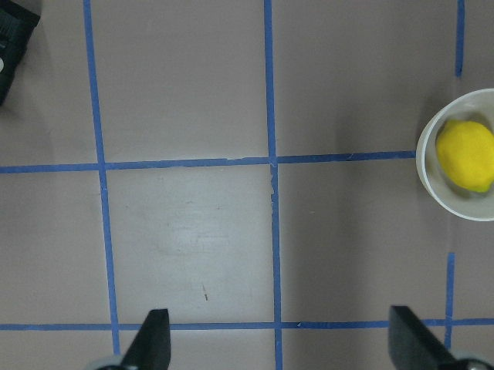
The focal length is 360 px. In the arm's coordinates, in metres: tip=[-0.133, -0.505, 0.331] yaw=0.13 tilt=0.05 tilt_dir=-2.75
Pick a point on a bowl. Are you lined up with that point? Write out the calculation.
Bowl: pixel (472, 206)
Where the gripper would land: (271, 198)
Offset right in the picture ~ 0.254 m
Offset up in the picture ~ -0.006 m
Picture right, in the arm's axes = (cos(yaw), sin(yaw)) = (cos(0.13), sin(0.13)) = (0.992, 0.130)
Picture up, in the arm's axes = (-sin(yaw), cos(yaw)) = (-0.130, 0.992)
Move = offset right * picture right + offset up * picture up = 0.254 * (0.992, 0.130) + (-0.006) * (-0.130, 0.992) = (0.253, 0.027) m
Goal = tip + move = (-0.133, -0.505) + (0.253, 0.027) = (0.120, -0.478) m
Length of the move = sqrt(0.253**2 + 0.027**2) = 0.254 m
Lined up (within 0.02 m)? 0.254 >= 0.02, so no
